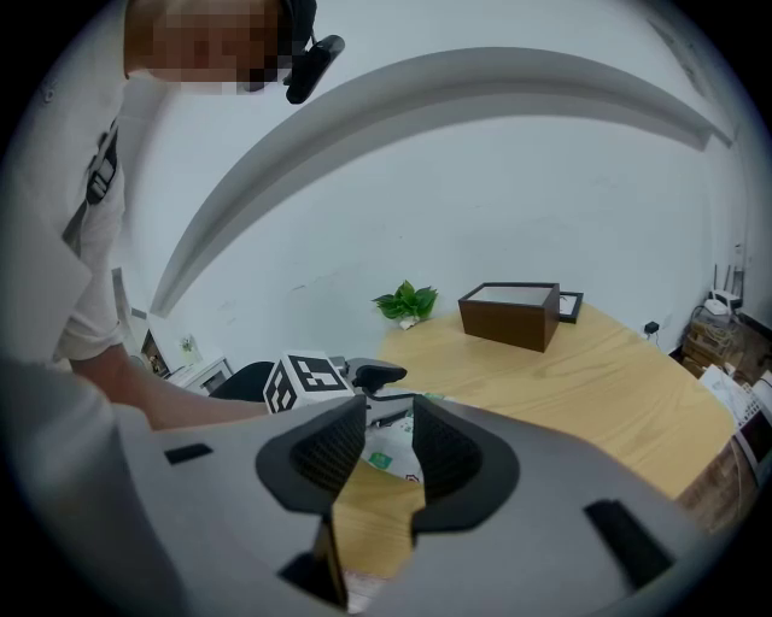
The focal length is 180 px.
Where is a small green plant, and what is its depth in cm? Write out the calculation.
Location: (405, 303)
Edges: (375, 299), (434, 301)
Size in the image = √((434 - 375)² + (301 - 299)²) = 59 px
Actual size ≈ 20.6 cm
Distance from the camera = focal length · actual size / size in the image = 180 · 20.6 / 59 = 62.8 cm
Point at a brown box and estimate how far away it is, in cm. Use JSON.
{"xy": [515, 313], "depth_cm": 31.8}
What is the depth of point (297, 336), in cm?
81.2
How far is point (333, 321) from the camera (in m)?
0.734
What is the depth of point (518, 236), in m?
0.491
